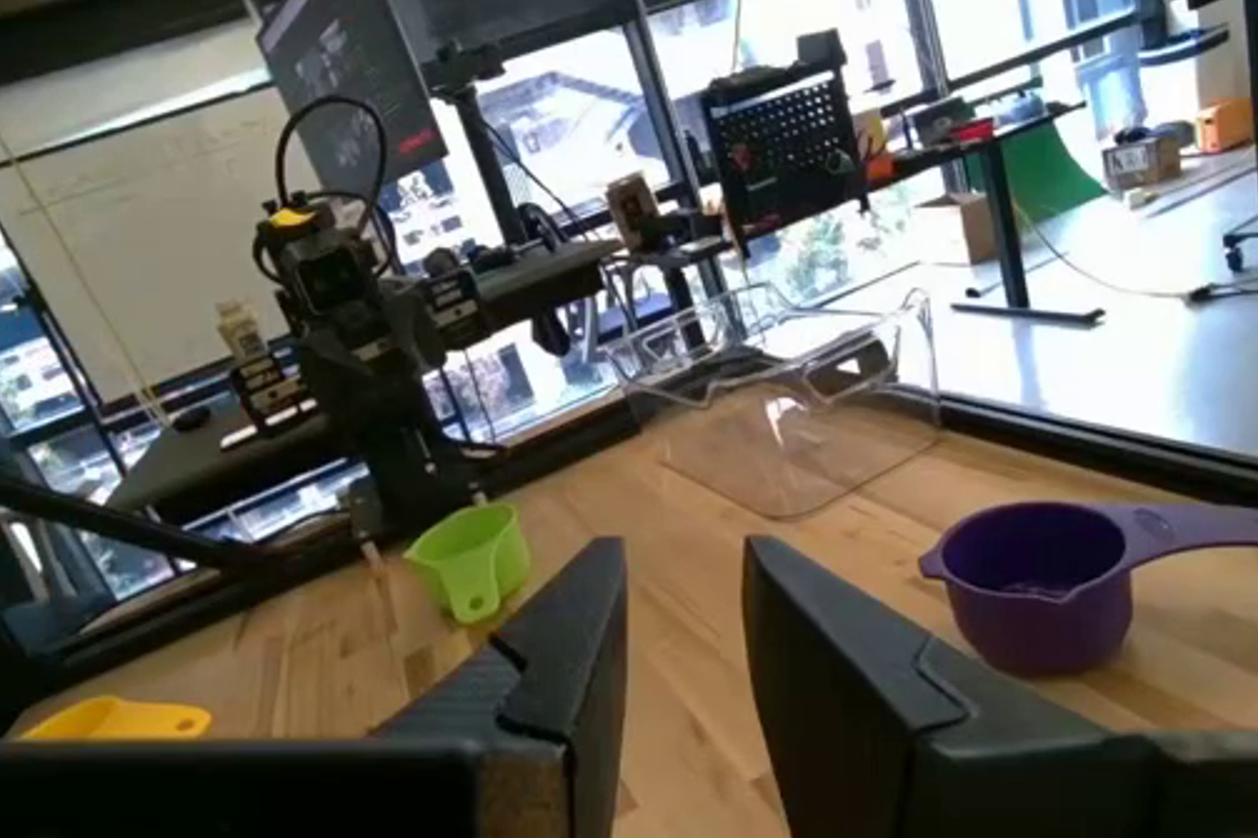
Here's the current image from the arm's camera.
sensor-to-purple measuring cup @ x=1036, y=561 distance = 36.5 cm.
the green cup @ x=491, y=561 aperture needed = 7.3 cm.
